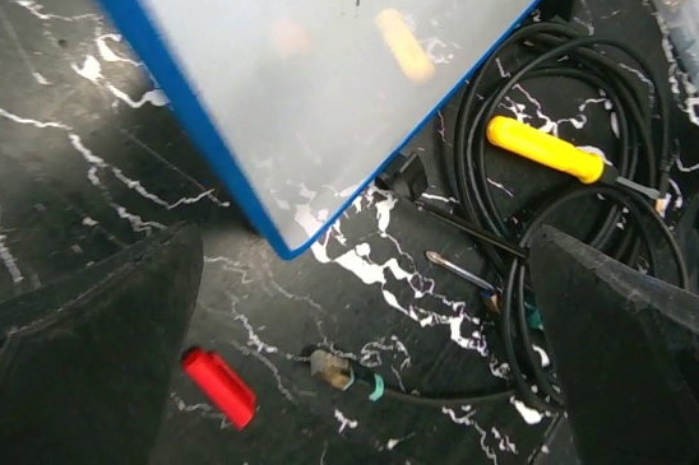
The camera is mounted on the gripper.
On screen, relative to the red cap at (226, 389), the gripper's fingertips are higher.
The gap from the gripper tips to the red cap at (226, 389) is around 153 mm.
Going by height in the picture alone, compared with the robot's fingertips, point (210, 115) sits higher.
